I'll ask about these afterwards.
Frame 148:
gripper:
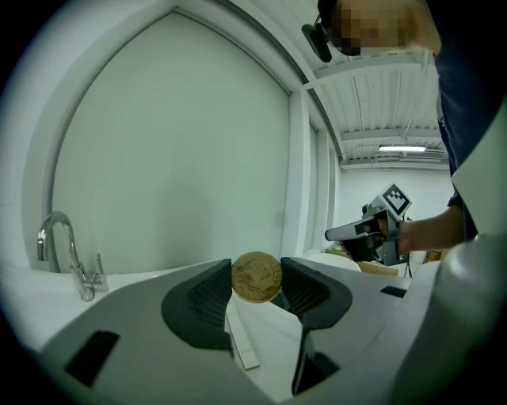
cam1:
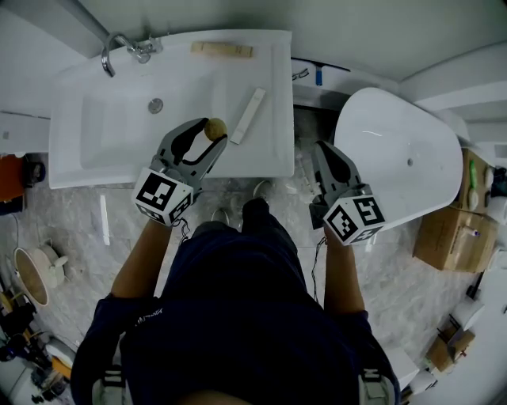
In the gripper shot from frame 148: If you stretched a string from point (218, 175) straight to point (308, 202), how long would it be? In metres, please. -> 1.360 m
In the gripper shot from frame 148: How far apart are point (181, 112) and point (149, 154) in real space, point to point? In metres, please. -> 0.258 m
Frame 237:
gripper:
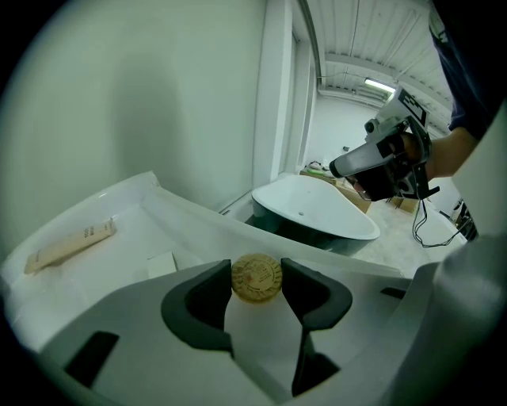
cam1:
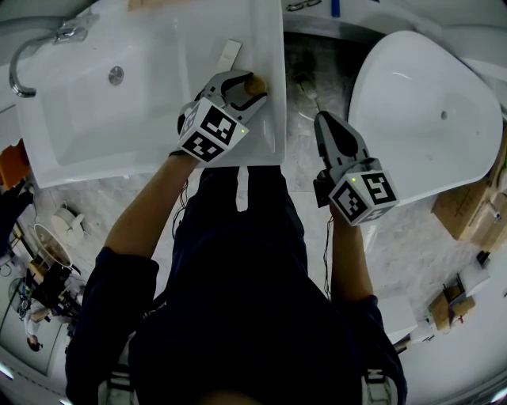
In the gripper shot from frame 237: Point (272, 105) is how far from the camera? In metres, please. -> 0.694 m
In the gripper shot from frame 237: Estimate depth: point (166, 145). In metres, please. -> 0.351 m
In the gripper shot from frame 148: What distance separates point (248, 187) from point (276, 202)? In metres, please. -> 0.349 m
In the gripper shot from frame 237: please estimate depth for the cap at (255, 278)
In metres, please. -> 0.089 m
